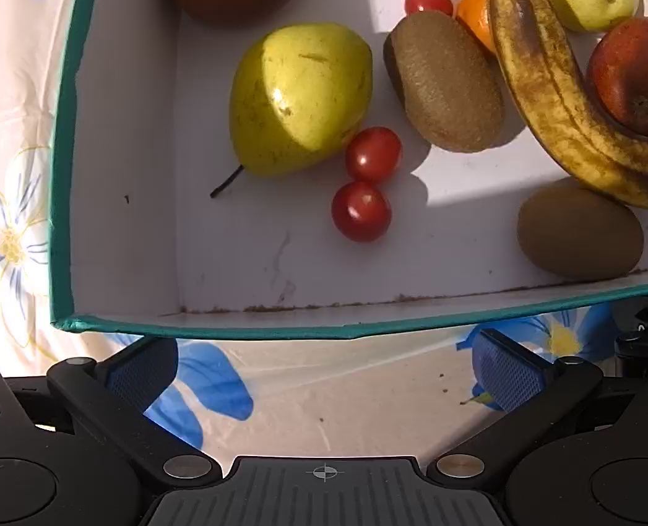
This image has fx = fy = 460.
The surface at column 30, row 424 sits 65 mm from the camera.
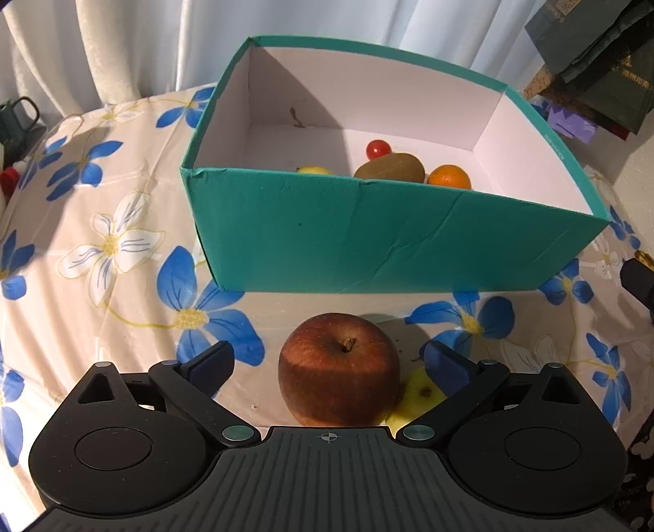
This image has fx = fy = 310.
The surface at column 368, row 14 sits 333 mm from the camera.
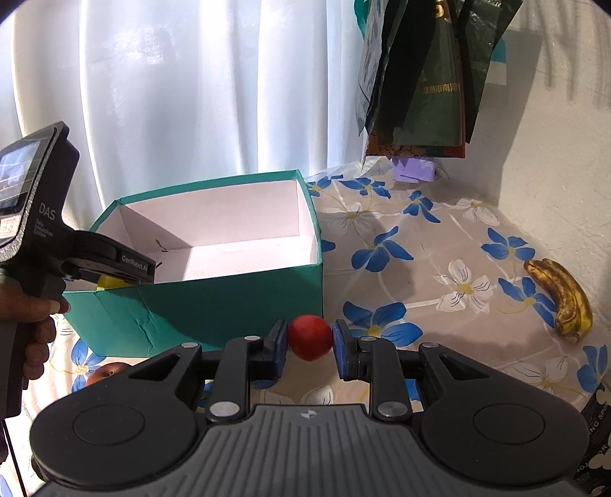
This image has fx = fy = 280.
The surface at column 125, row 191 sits 471 mm from the camera.
